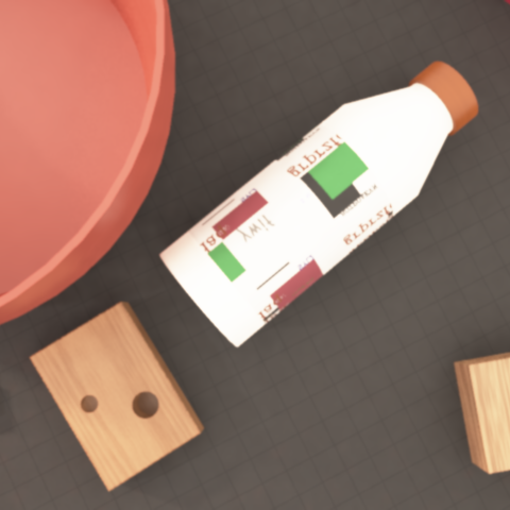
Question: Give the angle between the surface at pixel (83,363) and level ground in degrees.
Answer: 0

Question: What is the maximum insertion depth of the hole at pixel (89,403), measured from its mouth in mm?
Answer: 6

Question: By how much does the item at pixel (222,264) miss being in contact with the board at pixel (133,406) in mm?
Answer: 26

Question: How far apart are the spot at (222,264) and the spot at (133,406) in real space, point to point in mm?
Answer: 80

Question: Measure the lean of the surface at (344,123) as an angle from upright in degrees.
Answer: 50

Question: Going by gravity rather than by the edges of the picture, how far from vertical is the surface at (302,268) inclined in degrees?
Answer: 44

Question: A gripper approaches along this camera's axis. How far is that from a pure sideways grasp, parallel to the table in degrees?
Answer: 84

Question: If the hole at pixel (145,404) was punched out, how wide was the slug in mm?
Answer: 11

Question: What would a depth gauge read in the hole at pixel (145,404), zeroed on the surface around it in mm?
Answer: 14

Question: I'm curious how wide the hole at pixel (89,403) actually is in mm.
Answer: 7

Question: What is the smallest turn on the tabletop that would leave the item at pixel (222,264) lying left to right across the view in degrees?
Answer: 40

